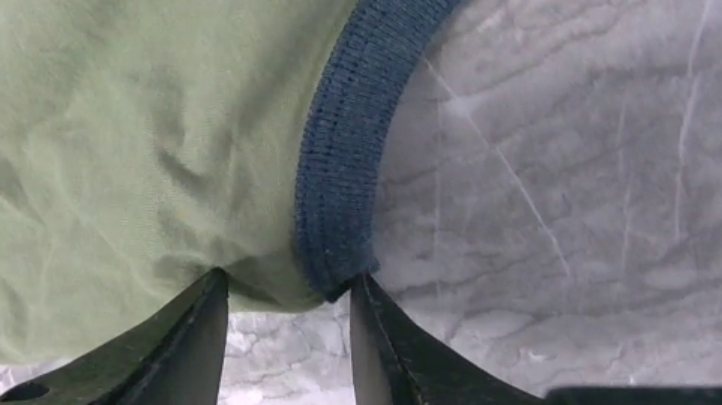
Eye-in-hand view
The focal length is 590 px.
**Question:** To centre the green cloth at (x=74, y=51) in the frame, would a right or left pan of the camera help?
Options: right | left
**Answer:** left

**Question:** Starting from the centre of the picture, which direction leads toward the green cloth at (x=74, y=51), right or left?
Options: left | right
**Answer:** left

